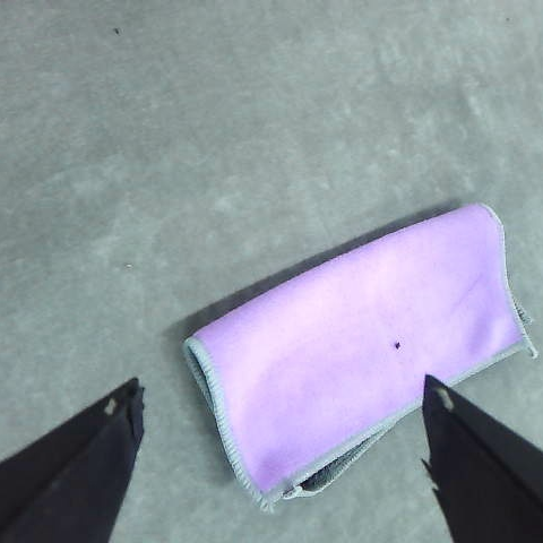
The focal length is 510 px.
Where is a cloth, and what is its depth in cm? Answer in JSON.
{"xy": [308, 372], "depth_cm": 30.4}
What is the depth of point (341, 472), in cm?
30.9
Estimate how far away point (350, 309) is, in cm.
32.5
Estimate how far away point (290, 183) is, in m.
0.34
